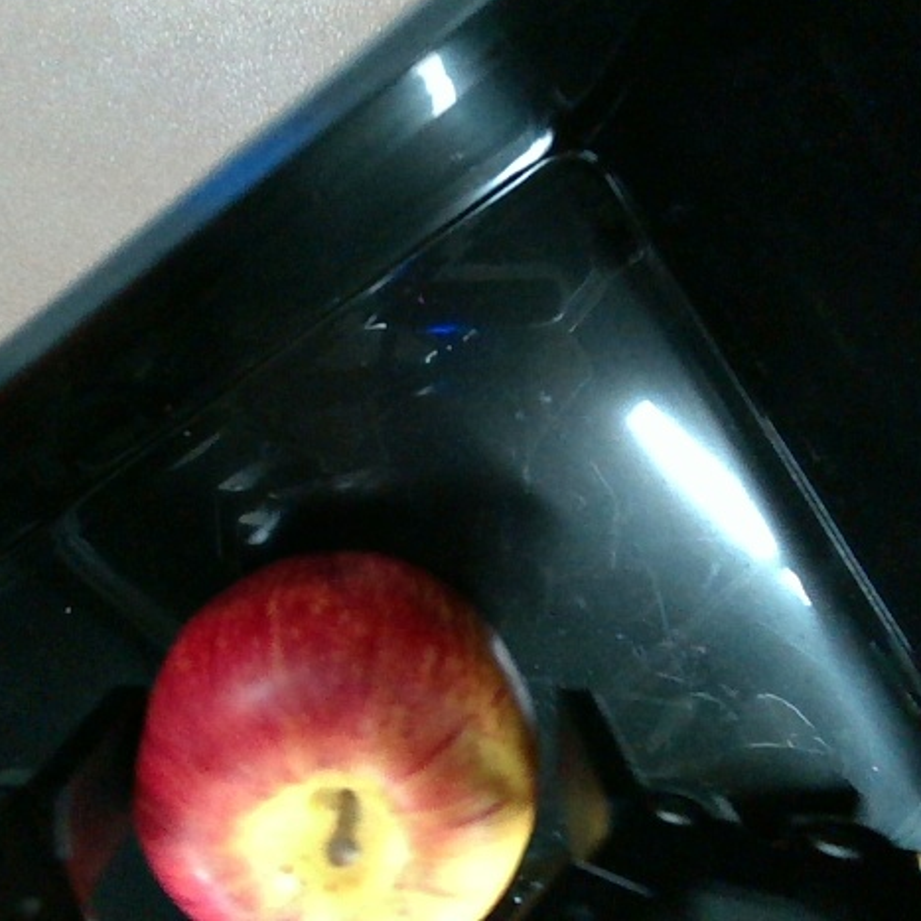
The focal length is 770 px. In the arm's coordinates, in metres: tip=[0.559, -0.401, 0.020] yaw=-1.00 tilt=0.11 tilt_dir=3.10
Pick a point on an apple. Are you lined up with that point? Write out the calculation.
Apple: at (336, 764)
Spot straight below the gripper: (352, 745)
Error right in the image ≈ 0.003 m
Error up in the image ≈ 0.022 m (measured in the arm's xy plane; from this camera angle, the point appears below the landing spot)
Image right, in the arm's axes = (cos(yaw), sin(yaw)) = (cos(-1.00), sin(-1.00)) = (0.540, -0.841)
Image up, in the arm's axes = (-sin(yaw), cos(yaw)) = (0.841, 0.540)
Move = error right · image right + error up · image up = 0.003 · (0.540, -0.841) + 0.022 · (0.841, 0.540) = (0.020, 0.009) m
New position = tip + move = (0.559, -0.401) + (0.020, 0.009) = (0.579, -0.392) m
Distance to move = √(0.020² + 0.009²) = 0.022 m
Lined up (within 0.02 m)? 0.022 ≥ 0.02, so no
